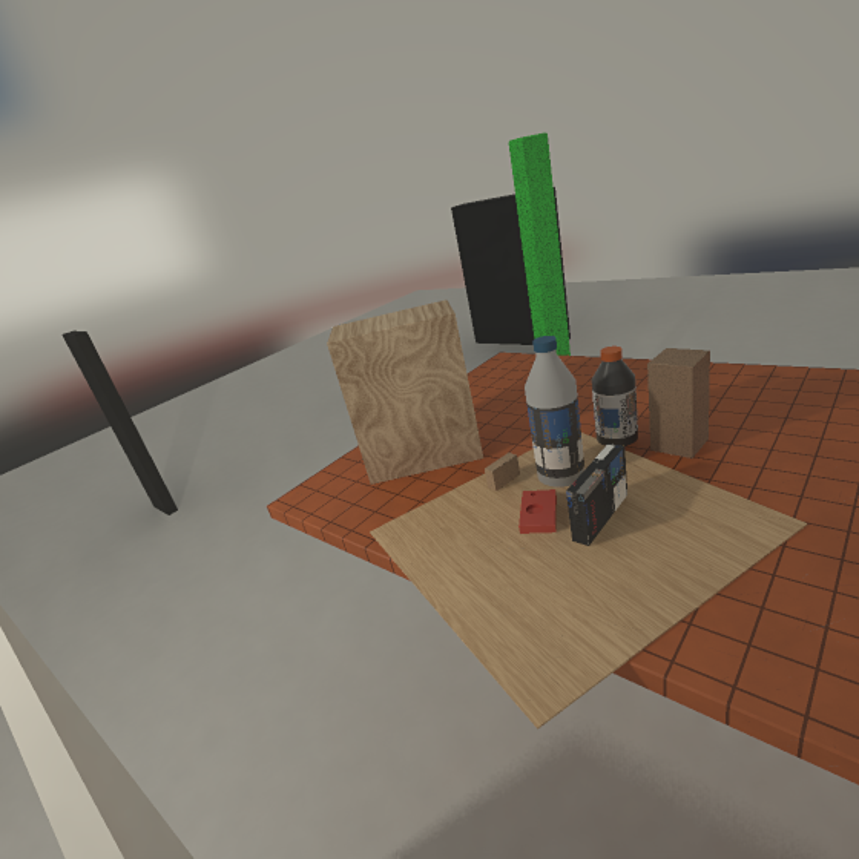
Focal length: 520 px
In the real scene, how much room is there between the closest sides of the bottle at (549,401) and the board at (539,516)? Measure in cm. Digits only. 2.3
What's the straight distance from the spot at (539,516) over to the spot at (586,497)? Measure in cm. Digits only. 9.3
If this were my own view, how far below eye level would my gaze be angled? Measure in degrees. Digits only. 25
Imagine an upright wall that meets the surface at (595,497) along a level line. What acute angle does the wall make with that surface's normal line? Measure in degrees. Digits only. 90
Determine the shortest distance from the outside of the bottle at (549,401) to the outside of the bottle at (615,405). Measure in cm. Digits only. 6.5
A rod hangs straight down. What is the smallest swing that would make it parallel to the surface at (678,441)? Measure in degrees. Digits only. 0
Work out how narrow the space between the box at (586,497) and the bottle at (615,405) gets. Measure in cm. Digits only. 12.0
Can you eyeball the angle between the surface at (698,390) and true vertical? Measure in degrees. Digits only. 0
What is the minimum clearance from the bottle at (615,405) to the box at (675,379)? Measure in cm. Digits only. 2.9
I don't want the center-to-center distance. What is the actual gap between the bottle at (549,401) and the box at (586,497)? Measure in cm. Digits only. 5.1
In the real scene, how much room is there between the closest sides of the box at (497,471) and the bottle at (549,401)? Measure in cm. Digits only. 2.6
